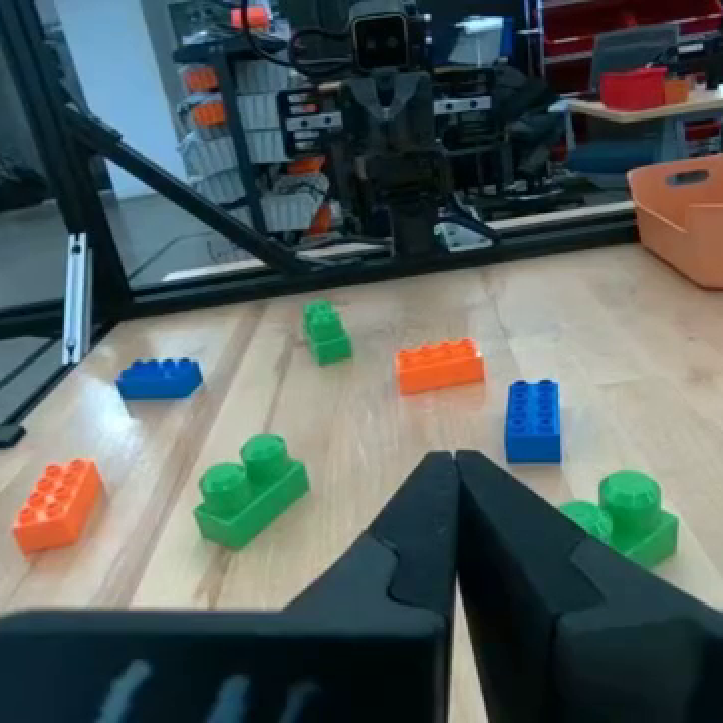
Getting the TCP in line with the orange block seen at x=55, y=511 takes 20.6 centimeters left and 15.7 centimeters down.
Centering the tool tip on the blue studded plastic brick seen at x=533, y=420 calls for a sideways translation of 7.5 centimeters right.
Projected onto the approach axis, the distance from the fingertips to the blue studded plastic brick seen at x=533, y=420 comes to 25.3 centimeters.
The forward distance from the fingertips along the tool axis to the orange block seen at x=55, y=511 is 22.9 centimeters.
